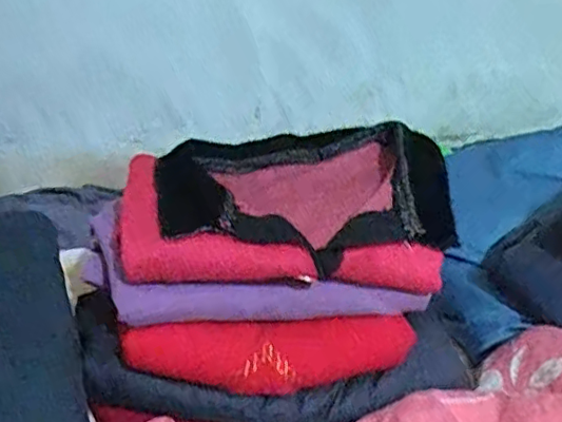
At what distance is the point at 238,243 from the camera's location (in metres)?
0.519

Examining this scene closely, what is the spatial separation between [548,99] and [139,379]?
3.357 feet

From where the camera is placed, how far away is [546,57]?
1.196 meters

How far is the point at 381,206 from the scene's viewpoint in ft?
1.820

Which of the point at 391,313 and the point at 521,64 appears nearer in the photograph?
the point at 391,313

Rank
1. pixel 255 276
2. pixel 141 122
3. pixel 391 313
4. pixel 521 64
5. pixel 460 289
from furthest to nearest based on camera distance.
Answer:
pixel 521 64 > pixel 141 122 > pixel 460 289 > pixel 391 313 > pixel 255 276

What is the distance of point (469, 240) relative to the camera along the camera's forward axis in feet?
2.546

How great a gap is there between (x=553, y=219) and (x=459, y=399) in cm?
25.3

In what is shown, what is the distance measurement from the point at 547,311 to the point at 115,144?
0.745 meters

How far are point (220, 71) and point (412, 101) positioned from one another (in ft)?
1.246

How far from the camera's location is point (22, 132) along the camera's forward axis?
0.993 m

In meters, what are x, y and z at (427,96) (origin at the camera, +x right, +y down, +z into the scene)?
(0.286, -0.223, 1.197)

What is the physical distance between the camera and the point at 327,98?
1181 mm

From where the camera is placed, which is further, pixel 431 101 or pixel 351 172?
pixel 431 101

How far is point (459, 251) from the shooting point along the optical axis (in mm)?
764

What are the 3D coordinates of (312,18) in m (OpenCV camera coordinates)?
(0.056, -0.344, 1.097)

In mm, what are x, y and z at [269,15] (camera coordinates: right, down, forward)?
(-20, -340, 1070)

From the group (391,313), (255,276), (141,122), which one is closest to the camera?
(255,276)

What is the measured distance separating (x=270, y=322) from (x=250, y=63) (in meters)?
0.661

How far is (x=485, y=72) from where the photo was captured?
1.184 m

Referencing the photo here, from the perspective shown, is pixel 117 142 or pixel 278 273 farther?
pixel 117 142

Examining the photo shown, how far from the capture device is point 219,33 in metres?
1.076

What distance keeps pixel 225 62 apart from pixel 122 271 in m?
0.653
